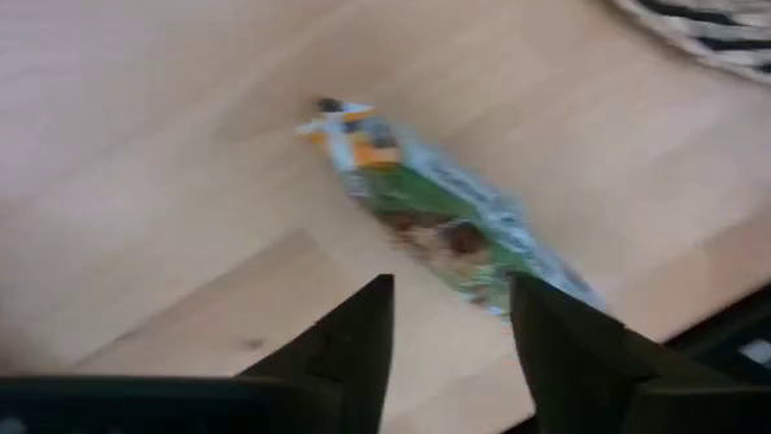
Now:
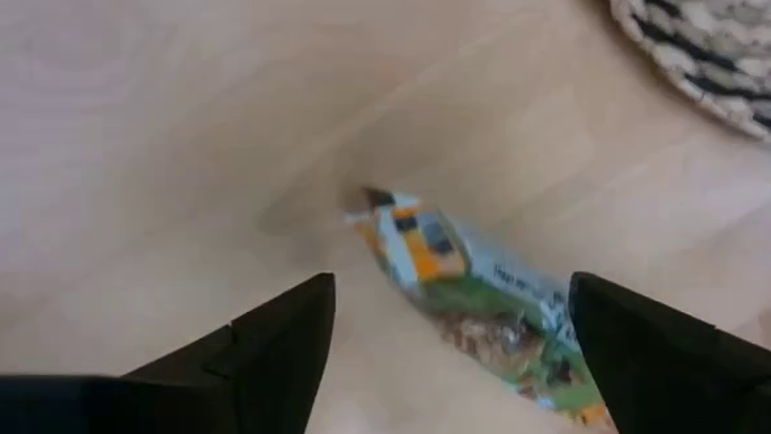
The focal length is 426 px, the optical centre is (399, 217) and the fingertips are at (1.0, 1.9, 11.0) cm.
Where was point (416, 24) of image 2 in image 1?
out of view
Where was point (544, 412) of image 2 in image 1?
[495, 319]
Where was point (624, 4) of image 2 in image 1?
out of view
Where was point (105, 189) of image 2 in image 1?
[71, 99]
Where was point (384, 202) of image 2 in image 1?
[335, 114]
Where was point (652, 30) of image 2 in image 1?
out of view
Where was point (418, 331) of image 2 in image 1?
[371, 235]
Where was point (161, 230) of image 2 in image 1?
[124, 139]
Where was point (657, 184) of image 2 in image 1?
[606, 106]
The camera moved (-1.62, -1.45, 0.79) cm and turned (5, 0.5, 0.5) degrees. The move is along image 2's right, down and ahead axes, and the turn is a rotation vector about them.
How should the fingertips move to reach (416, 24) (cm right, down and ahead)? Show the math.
In image 1: out of view, so can't triangulate
Depth ~ 10.5 cm
Right of the camera = (x - centre x) * depth / focal length = (416 - 399) * 10.5 / 426 = 0.4 cm
Down from the camera = (y - centre y) * depth / focal length = (24 - 217) * 10.5 / 426 = -4.8 cm
Offset = (right, down, depth) - fingertips = (0.4, -4.8, 10.5) - (1.0, 1.9, 11.0) = (-0.6, -6.7, -0.5) cm
Between the fingers? no
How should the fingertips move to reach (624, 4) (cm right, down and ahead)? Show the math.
In image 1: out of view, so can't triangulate
Depth ~ 10.7 cm
Right of the camera = (x - centre x) * depth / focal length = (624 - 399) * 10.7 / 426 = 5.7 cm
Down from the camera = (y - centre y) * depth / focal length = (4 - 217) * 10.7 / 426 = -5.3 cm
Offset = (right, down, depth) - fingertips = (5.7, -5.3, 10.7) - (1.0, 1.9, 11.0) = (4.7, -7.2, -0.3) cm
Between the fingers? no
